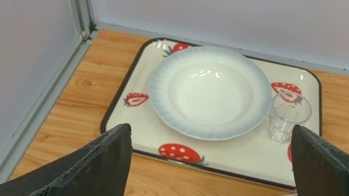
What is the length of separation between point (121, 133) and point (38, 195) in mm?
59

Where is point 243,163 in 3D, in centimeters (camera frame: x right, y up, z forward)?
(11.0, -10.3, 53.0)

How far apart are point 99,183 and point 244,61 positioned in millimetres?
544

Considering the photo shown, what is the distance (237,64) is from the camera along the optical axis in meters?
0.623

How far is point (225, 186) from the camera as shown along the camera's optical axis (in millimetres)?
510

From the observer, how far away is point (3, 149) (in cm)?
58.3

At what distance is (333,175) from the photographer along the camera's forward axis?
0.092 meters

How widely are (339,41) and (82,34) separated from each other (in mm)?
536

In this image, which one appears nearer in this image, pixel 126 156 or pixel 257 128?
pixel 126 156

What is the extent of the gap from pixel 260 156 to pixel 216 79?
0.542 feet

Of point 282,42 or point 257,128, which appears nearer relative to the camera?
point 257,128

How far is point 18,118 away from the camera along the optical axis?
61.0 cm

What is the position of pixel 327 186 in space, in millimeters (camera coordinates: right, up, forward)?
(46, -27, 97)

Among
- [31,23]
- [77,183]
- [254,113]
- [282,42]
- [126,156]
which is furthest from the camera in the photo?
[282,42]

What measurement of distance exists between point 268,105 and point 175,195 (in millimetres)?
212

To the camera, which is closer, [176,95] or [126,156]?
[126,156]

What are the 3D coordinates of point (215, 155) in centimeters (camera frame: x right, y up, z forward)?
(6.7, -9.1, 54.0)

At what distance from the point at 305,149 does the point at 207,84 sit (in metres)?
0.497

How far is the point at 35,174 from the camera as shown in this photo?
9.6 centimetres

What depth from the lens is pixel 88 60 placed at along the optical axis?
0.678 metres

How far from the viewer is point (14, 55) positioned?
0.568 metres

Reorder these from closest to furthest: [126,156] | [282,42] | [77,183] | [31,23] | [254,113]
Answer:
[77,183], [126,156], [254,113], [31,23], [282,42]

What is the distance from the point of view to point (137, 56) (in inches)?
26.36
